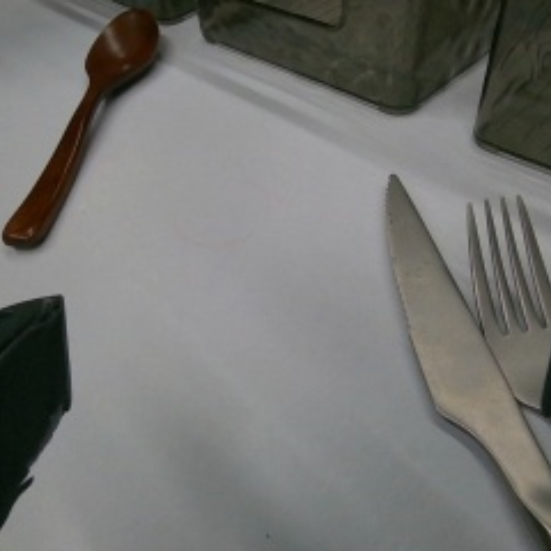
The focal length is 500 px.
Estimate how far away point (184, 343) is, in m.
0.161
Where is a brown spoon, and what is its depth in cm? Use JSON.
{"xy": [125, 47], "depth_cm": 27.3}
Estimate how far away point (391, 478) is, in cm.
12.6
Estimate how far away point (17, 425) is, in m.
0.073
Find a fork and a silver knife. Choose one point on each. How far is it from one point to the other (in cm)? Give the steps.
Fork: pixel (520, 313), depth ≈ 15.1 cm
Silver knife: pixel (476, 405), depth ≈ 13.2 cm
Gap in the image plane ≈ 3.1 cm
Depth gap = 15.1 - 13.2 = 1.9 cm
Distance = sqrt(gap in the image plane^2 + depth gap^2) = sqrt(3.1^2 + 1.9^2) = 3.6 cm
